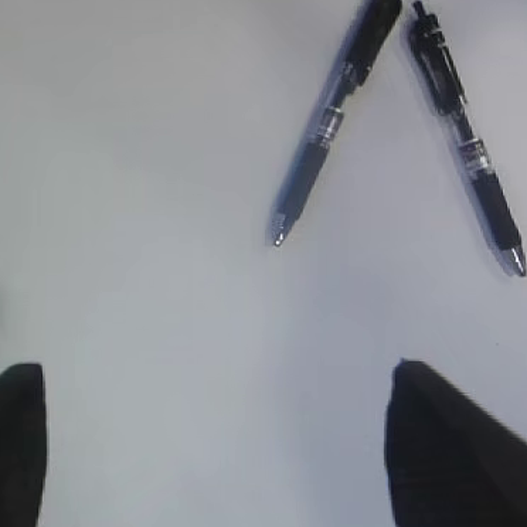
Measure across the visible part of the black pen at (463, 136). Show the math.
Actual span ≈ 14.1 cm
Edge pixels: (413, 5), (515, 271)
Span in pixels = √((515 - 413)² + (271 - 5)²) = 285 px
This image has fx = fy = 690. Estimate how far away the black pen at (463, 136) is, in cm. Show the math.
Distance from the camera = focal length × actual span / span in pixels = 690 × 14.1 / 285 = 34.1 cm
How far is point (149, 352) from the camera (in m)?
0.35
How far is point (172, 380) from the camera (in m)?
0.35
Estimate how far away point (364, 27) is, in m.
0.34
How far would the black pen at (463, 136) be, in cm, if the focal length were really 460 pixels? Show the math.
Distance from the camera = focal length × actual span / span in pixels = 460 × 14.1 / 285 = 22.8 cm
